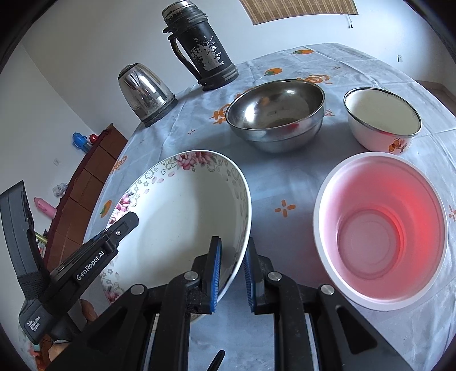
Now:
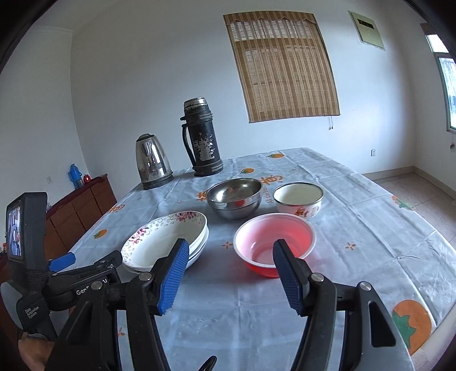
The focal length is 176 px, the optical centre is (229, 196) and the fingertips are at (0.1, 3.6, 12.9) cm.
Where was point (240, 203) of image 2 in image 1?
[291, 129]
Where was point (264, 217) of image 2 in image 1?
[354, 162]
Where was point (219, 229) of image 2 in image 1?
[262, 173]
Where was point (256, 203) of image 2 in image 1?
[318, 125]
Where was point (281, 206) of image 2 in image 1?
[363, 130]
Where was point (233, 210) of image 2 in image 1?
[282, 141]
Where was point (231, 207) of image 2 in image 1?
[277, 137]
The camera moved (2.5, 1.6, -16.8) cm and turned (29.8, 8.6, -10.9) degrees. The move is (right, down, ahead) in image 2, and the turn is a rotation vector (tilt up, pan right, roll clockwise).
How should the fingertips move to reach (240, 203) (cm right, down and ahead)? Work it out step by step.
Match in image 1: (291, 129)
Lens distortion: too large to triangulate
Depth by eye ≈ 34.2 cm
Right of the camera = (x − centre x) × depth / focal length = (240 − 229) × 34.2 / 176 = 2.1 cm
Down from the camera = (y − centre y) × depth / focal length = (203 − 196) × 34.2 / 176 = 1.4 cm
Offset = (right, down, depth) − fingertips = (2.1, 1.4, 34.2) − (0.1, 3.6, 12.9) = (2.0, -2.2, 21.3) cm
Between the fingers? no
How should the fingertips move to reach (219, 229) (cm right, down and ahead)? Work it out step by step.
Match in image 1: (262, 173)
Lens distortion: small
Without the rotation = (262, 173) rotated by (-29.8, -8.6, 10.9) degrees = (231, 272)
Disparity in y = 272 − 229 = 43 px
Pixels from centre = 272 − 196 = 76 px
Depth = (focal length × move down − pixels from centre × move ahead) / disparity = (176 × 1.6 − 76 × (-16.8)) / 43 = (281.6 − (-1276.8)) / 43 = 1558.4 / 43 = 36.2 cm
Right of the camera = (x − centre x) × depth / focal length = (219 − 229) × 36.2 / 176 = -2.1 cm
Down from the camera = (y − centre y) × depth / focal length = (229 − 196) × 36.2 / 176 = 6.8 cm
Offset = (right, down, depth) − fingertips = (-2.1, 6.8, 36.2) − (0.1, 3.6, 12.9) = (-2.2, 3.2, 23.3) cm
Between the fingers? no
